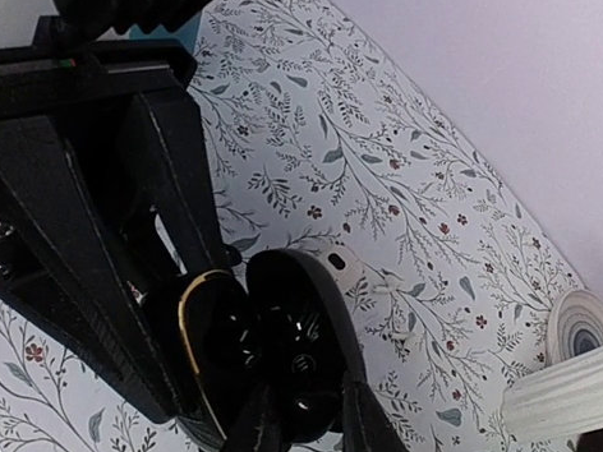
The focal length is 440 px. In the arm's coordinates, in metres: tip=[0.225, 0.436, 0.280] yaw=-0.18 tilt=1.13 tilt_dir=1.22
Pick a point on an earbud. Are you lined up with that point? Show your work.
Earbud: at (305, 405)
Spot straight below the gripper: (195, 441)
Error right in the picture ≈ -0.004 m
Error up in the picture ≈ -0.003 m
Picture right, in the arm's axes = (cos(yaw), sin(yaw)) = (cos(-0.18), sin(-0.18)) = (0.984, -0.179)
Picture up, in the arm's axes = (-sin(yaw), cos(yaw)) = (0.179, 0.984)
Move = error right · picture right + error up · picture up = -0.004 · (0.984, -0.179) + (-0.003) · (0.179, 0.984) = (-0.004, -0.002) m
New position = tip + move = (0.225, 0.436) + (-0.004, -0.002) = (0.221, 0.434) m
Distance to move = √((-0.004)² + (-0.002)²) = 0.004 m
Lined up (within 0.02 m)? 0.004 < 0.02, so yes
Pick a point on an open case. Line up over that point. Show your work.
Open case: at (213, 346)
Spot straight below the gripper: (195, 441)
Error right in the picture ≈ -0.024 m (measured in the arm's xy plane; from this camera angle, the point appears right of the landing spot)
Error up in the picture ≈ 0.010 m
Picture right, in the arm's axes = (cos(yaw), sin(yaw)) = (cos(-0.18), sin(-0.18)) = (0.984, -0.179)
Picture up, in the arm's axes = (-sin(yaw), cos(yaw)) = (0.179, 0.984)
Move = error right · picture right + error up · picture up = -0.024 · (0.984, -0.179) + 0.010 · (0.179, 0.984) = (-0.022, 0.014) m
New position = tip + move = (0.225, 0.436) + (-0.022, 0.014) = (0.203, 0.450) m
Distance to move = √((-0.022)² + 0.014²) = 0.026 m
Already lined up (within 0.02 m)? 0.026 ≥ 0.02, so no
